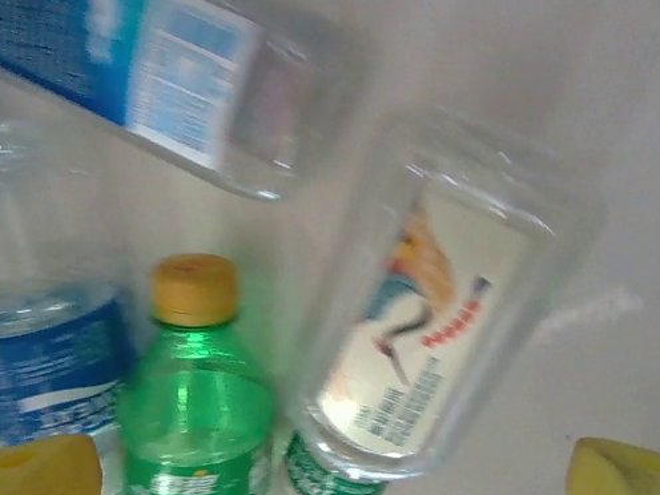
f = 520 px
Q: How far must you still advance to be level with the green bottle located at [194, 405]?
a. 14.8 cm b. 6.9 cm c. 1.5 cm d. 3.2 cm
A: b.
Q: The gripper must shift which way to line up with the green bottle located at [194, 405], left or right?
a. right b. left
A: b.
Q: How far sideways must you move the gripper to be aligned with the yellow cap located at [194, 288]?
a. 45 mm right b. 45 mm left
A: b.
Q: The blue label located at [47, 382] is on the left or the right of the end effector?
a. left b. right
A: a.
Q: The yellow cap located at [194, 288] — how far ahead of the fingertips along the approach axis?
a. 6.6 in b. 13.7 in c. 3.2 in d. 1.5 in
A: c.
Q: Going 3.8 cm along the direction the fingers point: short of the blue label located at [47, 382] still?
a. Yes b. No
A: a.
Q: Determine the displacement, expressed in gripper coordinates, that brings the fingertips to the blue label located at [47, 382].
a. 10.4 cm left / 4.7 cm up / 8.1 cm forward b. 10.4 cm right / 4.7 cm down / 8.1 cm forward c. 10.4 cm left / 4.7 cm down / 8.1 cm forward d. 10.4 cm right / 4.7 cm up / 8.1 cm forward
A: c.
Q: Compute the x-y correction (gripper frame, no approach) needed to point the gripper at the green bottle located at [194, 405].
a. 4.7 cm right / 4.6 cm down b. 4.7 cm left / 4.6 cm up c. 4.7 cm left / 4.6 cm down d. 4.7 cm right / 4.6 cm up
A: c.
